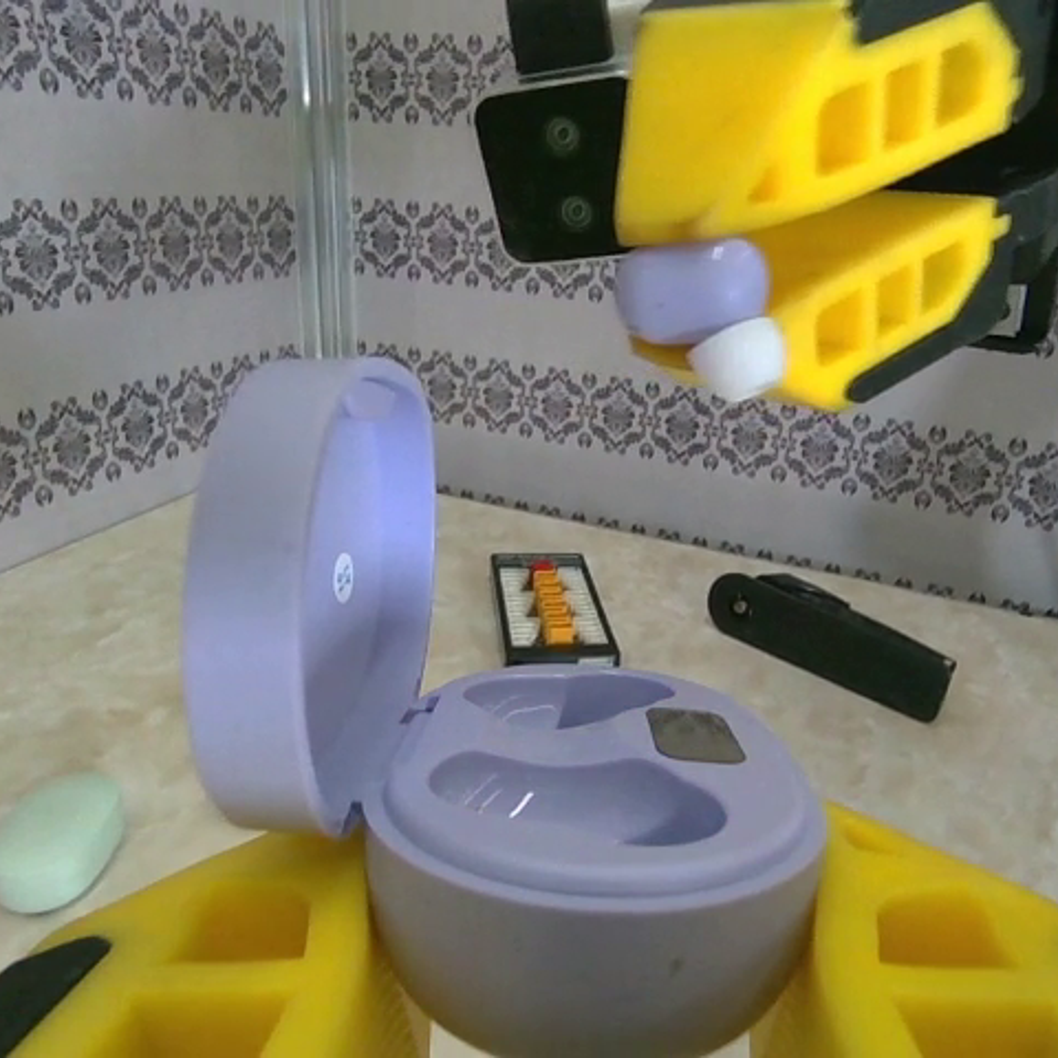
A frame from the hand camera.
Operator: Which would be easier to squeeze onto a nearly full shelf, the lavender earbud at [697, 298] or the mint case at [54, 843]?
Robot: the lavender earbud
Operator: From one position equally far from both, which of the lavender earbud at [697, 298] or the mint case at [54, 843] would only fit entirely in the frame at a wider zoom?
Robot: the mint case
